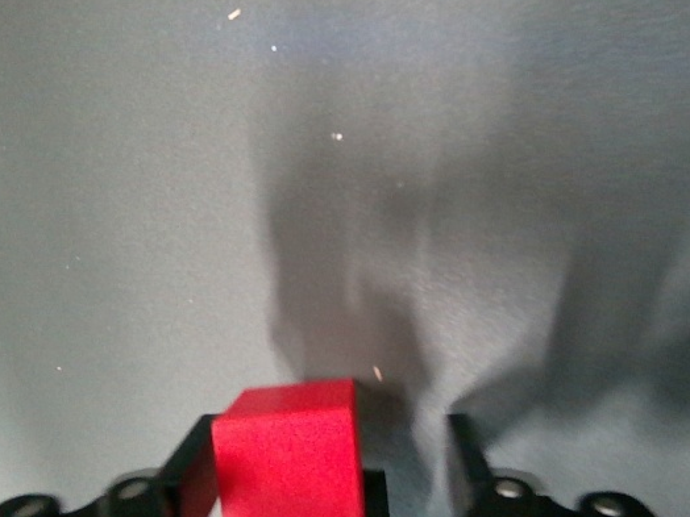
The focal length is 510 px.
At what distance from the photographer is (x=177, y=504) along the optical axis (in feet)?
0.394

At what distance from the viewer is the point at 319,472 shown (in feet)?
0.403

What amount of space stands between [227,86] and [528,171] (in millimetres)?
77

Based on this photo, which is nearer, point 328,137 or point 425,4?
point 425,4

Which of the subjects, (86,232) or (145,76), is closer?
(145,76)

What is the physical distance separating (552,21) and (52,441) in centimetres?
28.8

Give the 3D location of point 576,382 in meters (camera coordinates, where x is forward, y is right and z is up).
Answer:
(0.124, 0.057, -0.031)

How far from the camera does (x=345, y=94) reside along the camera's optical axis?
0.117 m

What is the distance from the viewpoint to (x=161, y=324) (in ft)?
0.599

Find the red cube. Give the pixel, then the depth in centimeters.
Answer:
(289, 484), 12.3 centimeters

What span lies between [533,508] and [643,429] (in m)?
0.040

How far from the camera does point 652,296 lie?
0.353 feet

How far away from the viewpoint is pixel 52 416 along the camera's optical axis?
24.9cm

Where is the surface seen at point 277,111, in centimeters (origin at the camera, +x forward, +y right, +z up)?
(12.7, -1.7, 3.6)

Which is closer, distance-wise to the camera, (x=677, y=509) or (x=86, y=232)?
(x=677, y=509)

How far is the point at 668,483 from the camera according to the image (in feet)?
0.411

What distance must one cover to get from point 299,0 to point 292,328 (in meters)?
0.090

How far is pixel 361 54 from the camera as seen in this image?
4.41 inches
